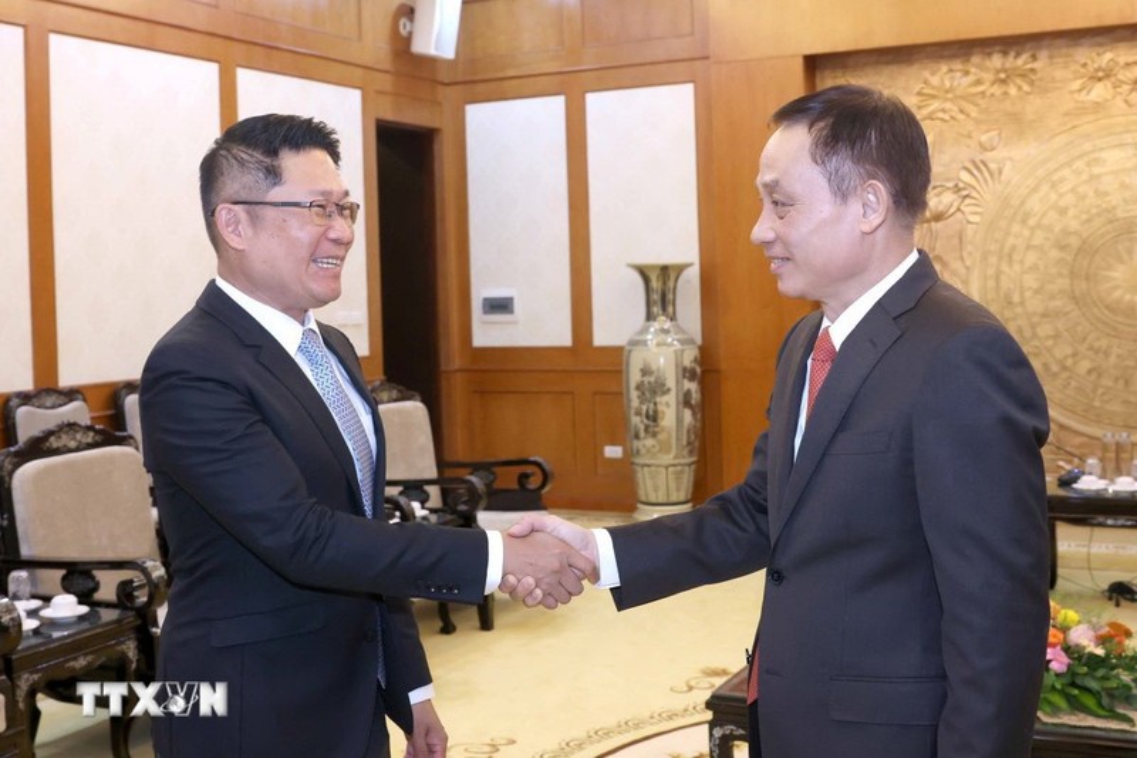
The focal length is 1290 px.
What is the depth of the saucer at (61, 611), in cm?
421.5
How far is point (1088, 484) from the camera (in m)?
6.250
